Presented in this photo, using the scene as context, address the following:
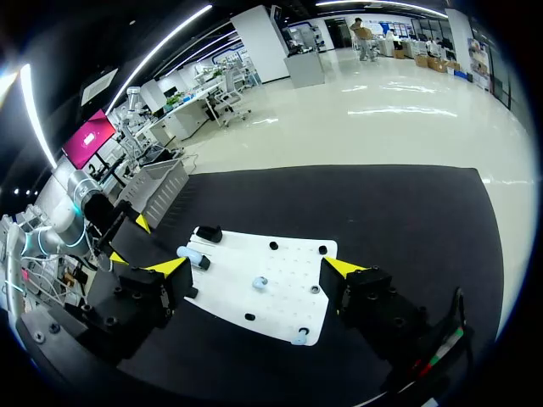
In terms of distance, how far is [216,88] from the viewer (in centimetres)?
313.9

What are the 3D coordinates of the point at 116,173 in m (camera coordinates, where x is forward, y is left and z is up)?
(1.472, 1.574, 0.269)

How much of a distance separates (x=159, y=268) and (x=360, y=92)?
3.18 meters

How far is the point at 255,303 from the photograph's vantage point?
23.2cm

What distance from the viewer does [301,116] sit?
7.384ft

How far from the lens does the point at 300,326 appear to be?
188 mm

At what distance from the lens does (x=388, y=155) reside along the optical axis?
1227 millimetres

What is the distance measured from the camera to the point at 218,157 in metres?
2.32

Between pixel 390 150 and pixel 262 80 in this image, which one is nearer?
pixel 390 150

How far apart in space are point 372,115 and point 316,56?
197.6 centimetres

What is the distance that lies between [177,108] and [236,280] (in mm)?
3855

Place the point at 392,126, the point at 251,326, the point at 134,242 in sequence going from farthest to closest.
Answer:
the point at 392,126, the point at 134,242, the point at 251,326

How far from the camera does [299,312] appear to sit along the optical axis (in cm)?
20.3

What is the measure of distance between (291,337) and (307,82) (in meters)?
3.95

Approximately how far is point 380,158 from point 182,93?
477.7 centimetres

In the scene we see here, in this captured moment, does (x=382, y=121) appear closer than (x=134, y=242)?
No

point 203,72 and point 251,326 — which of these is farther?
point 203,72

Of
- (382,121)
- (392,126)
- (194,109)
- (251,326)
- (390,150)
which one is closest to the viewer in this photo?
(251,326)

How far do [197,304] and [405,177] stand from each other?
1.505ft

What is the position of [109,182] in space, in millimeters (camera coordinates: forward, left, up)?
(1374, 1596, 161)

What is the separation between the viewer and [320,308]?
19.7 centimetres

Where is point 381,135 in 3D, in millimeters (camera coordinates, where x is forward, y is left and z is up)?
(1416, -1192, 626)

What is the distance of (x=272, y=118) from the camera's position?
254.2cm
